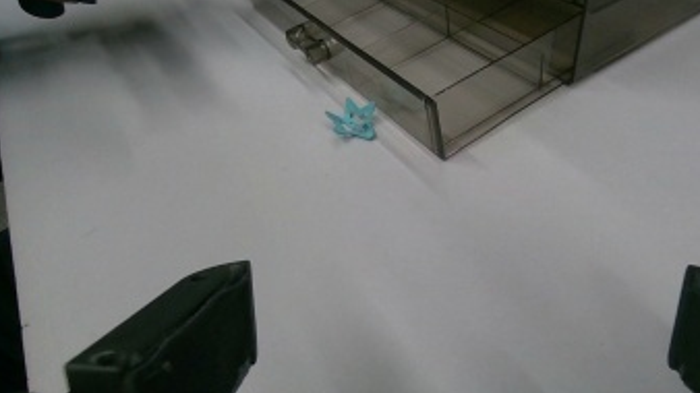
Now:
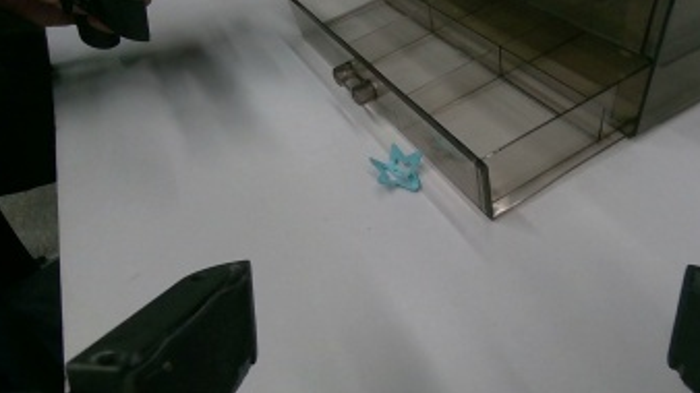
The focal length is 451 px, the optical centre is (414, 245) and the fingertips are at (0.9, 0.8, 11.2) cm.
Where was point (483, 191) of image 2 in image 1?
[433, 128]
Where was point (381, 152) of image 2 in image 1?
[336, 107]
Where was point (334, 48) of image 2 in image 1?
[286, 14]
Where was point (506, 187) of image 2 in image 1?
[456, 131]
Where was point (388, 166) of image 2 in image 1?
[343, 119]
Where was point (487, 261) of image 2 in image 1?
[441, 196]
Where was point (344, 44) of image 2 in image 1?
[298, 7]
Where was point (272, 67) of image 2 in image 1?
[227, 38]
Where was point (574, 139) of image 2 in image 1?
[517, 87]
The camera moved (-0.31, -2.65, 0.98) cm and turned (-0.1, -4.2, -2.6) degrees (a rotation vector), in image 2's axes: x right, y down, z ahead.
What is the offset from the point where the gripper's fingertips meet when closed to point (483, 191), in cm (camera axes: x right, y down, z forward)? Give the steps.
Same point in image 1: (433, 128)
Lens distortion: small
Corrected for the turn = (433, 128) rotated by (0.1, 4.2, 2.6) degrees = (472, 128)
Shift in y = 128 − 191 = -63 px
Pixels from centre = 128 − 245 = -117 px
Depth = (focal length × move down − pixels from centre × move ahead) ÷ shift = (451 × (-2.65) − (-117) × 0.98) ÷ (-63) = (-1195.15 − (-114.66)) ÷ (-63) = -1080.49 ÷ (-63) = 17.2 cm
Right of the camera = (x − centre x) × depth ÷ focal length = (483 − 414) × 17.2 ÷ 451 = 2.6 cm
Down from the camera = (y − centre y) × depth ÷ focal length = (191 − 245) × 17.2 ÷ 451 = -2.1 cm
Offset = (right, down, depth) − fingertips = (2.6, -2.1, 17.2) − (0.9, 0.8, 11.2) = (1.7, -2.9, 6.0) cm
If I closed now, would that point be between the fingertips? no
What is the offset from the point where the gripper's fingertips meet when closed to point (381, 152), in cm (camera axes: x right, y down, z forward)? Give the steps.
Same point in image 1: (336, 107)
Lens distortion: small
Corrected for the turn = (336, 107) rotated by (0.1, 4.2, 2.6) degrees = (376, 105)
Shift in y = 105 − 152 = -47 px
Pixels from centre = 105 − 245 = -140 px
Depth = (focal length × move down − pixels from centre × move ahead) ÷ shift = (451 × (-2.65) − (-140) × 0.98) ÷ (-47) = (-1195.15 − (-137.2)) ÷ (-47) = -1057.95 ÷ (-47) = 22.5 cm
Right of the camera = (x − centre x) × depth ÷ focal length = (381 − 414) × 22.5 ÷ 451 = -1.6 cm
Down from the camera = (y − centre y) × depth ÷ focal length = (152 − 245) × 22.5 ÷ 451 = -4.6 cm
Offset = (right, down, depth) − fingertips = (-1.6, -4.6, 22.5) − (0.9, 0.8, 11.2) = (-2.5, -5.4, 11.3) cm
If I closed now, would that point be between the fingertips? no
